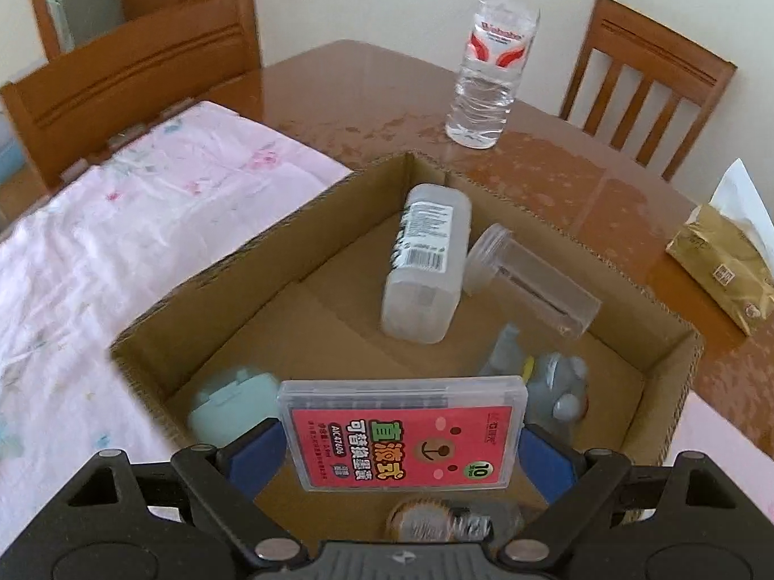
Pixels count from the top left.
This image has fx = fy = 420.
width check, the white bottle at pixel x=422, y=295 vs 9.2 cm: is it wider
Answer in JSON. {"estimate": false}
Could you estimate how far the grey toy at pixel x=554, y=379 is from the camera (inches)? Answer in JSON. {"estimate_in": 8.6}
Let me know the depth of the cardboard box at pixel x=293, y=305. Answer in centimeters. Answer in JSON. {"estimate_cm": 27.2}
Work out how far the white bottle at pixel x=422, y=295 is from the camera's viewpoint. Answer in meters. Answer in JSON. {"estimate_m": 0.228}
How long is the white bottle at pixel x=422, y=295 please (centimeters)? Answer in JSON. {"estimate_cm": 9.9}
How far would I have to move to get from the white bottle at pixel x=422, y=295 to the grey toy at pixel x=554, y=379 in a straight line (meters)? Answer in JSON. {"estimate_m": 0.086}
